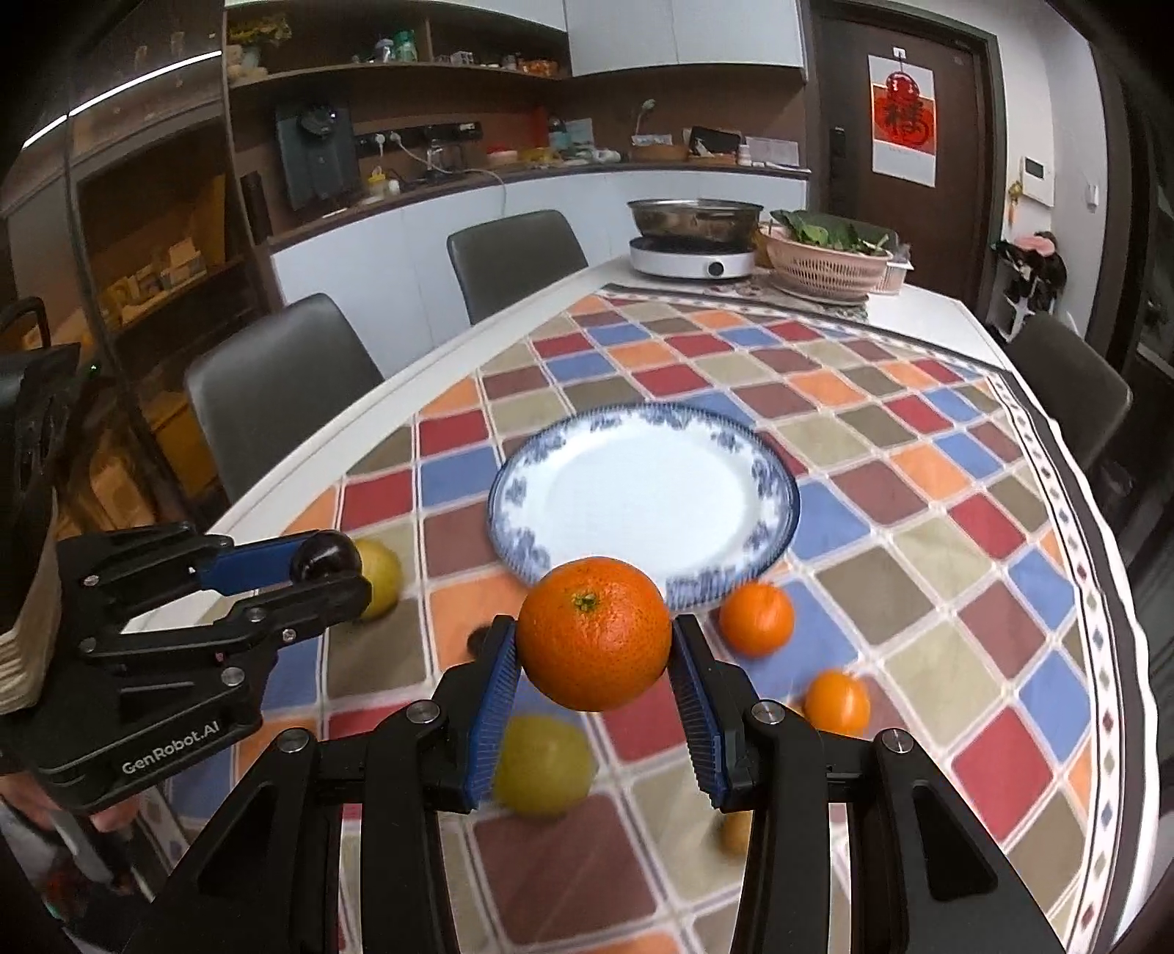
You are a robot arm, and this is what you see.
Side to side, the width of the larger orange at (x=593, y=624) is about 0.038 m.
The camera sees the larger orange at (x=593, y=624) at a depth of 0.100 m.
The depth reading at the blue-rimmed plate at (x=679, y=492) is 0.320 m.
